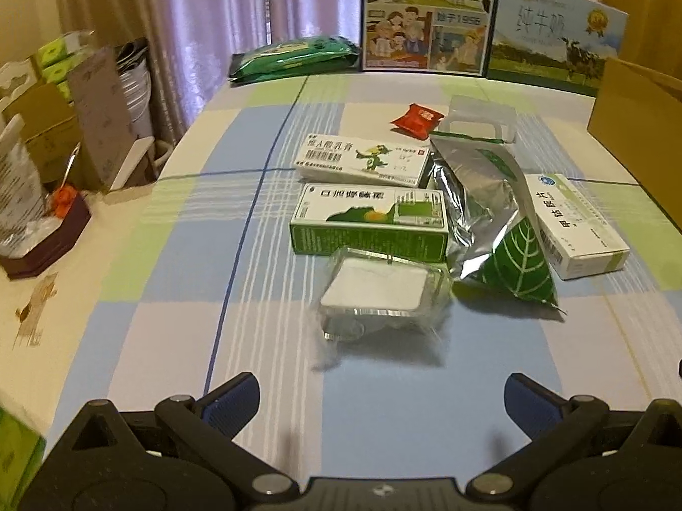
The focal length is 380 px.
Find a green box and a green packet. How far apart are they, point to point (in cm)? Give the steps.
Green box: pixel (404, 222), depth ≈ 26.7 cm
Green packet: pixel (319, 54), depth ≈ 52.7 cm
Gap across the image ≈ 35.2 cm
Depth gap = 52.7 - 26.7 = 26.0 cm
Straight-line distance = sqrt(gap across the image^2 + depth gap^2) = sqrt(35.2^2 + 26.0^2) = 43.8 cm
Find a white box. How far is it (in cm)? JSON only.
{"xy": [580, 243], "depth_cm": 27.1}
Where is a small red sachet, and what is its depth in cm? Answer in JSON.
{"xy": [420, 120], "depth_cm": 41.4}
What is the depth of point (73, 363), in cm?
20.1
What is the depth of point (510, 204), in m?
0.26
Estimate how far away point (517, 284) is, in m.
0.25
